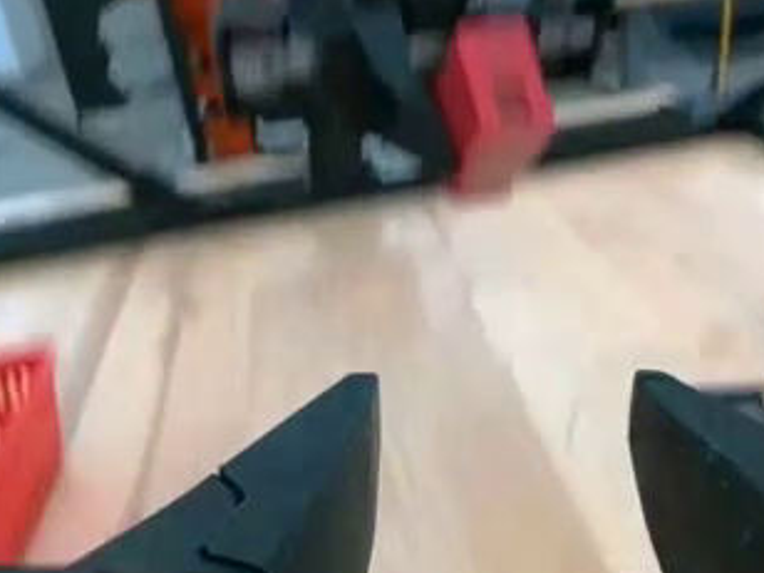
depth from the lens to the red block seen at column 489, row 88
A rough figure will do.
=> ~28 centimeters
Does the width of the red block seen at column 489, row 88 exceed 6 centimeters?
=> Nope
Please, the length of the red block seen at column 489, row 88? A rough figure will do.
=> ~6 centimeters
